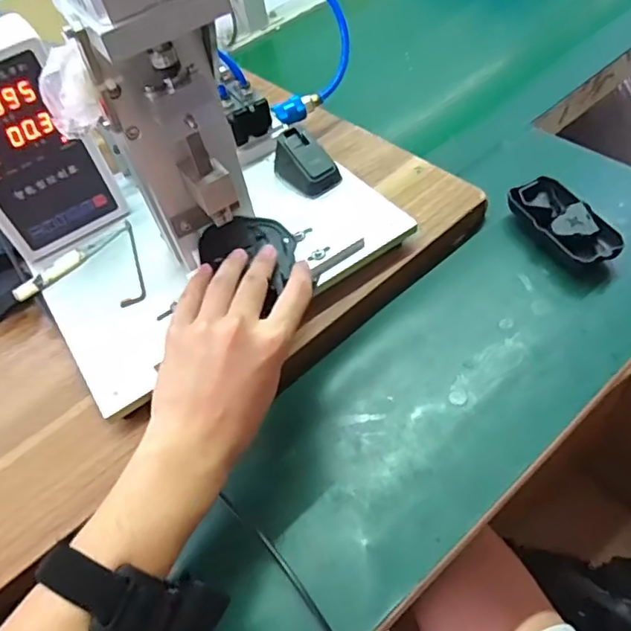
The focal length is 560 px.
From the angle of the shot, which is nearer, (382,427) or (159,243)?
(382,427)

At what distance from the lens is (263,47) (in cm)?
91.5

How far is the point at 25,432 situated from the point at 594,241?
1.686ft

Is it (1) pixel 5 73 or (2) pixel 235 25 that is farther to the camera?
(2) pixel 235 25

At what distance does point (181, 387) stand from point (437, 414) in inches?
8.08

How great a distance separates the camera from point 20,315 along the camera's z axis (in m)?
0.525

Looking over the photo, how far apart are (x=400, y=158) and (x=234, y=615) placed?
1.468ft

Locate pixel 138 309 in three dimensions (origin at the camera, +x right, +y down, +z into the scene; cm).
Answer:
(-15.1, -0.5, 47.7)

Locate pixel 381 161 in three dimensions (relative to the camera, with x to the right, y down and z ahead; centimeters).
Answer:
(7.0, -16.2, 59.0)

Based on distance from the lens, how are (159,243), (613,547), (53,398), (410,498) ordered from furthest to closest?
(613,547)
(159,243)
(53,398)
(410,498)

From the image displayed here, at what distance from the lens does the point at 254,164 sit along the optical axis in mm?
583

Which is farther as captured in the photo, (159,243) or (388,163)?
(388,163)

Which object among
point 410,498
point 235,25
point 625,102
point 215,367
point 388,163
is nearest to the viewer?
point 215,367

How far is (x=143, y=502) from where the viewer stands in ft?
1.009

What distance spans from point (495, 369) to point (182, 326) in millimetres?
254

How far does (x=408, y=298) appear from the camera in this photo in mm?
518

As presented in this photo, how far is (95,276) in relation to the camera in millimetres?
509

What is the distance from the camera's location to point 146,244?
20.58 inches

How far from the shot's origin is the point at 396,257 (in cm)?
51.8

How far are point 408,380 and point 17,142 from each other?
0.378 meters

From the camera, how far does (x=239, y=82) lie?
54.6cm

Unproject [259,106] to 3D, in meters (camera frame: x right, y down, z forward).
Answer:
(-0.055, -0.205, 0.547)

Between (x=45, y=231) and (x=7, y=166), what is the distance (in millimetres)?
72
